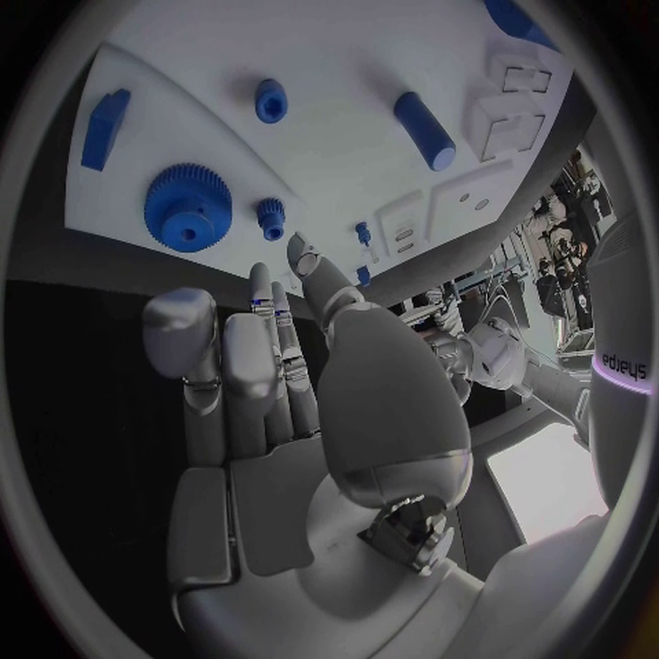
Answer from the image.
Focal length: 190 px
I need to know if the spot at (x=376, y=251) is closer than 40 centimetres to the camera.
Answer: Yes
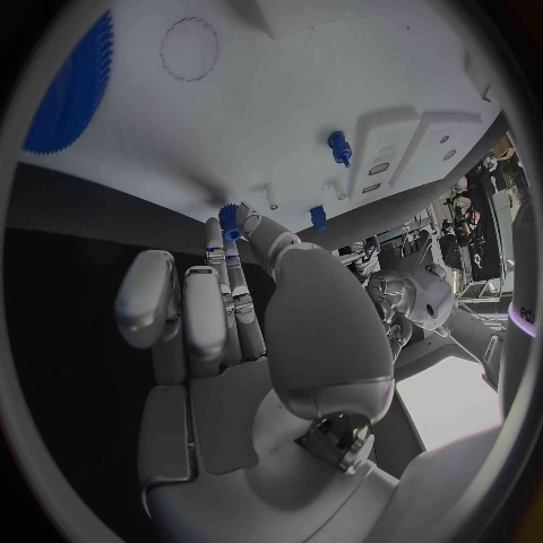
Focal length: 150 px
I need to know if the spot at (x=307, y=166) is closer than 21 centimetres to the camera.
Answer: Yes
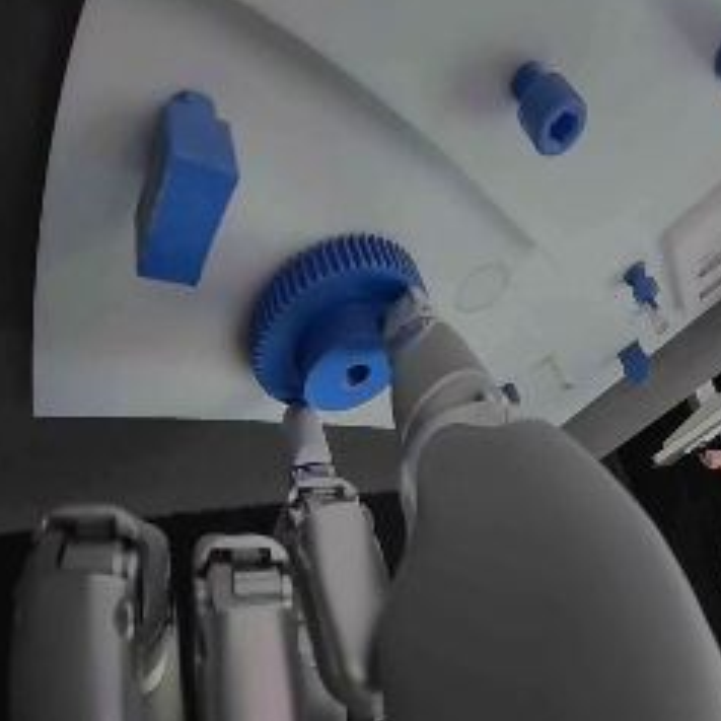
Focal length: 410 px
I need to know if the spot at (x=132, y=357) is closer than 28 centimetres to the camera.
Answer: Yes
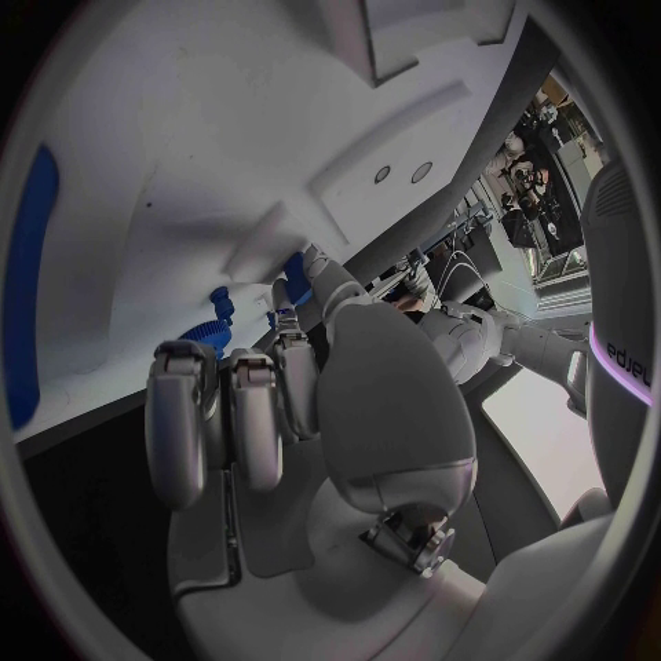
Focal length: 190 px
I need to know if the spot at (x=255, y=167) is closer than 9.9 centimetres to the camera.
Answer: Yes
